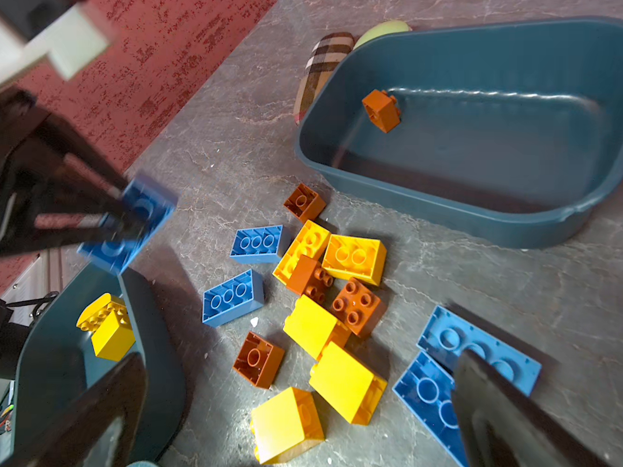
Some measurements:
[INFO] lateral correction for the loose legos seen at 354,256: Right: 0.055 m.
[INFO] the loose legos seen at 354,256 along-axis offset from the gripper tips: 0.158 m.
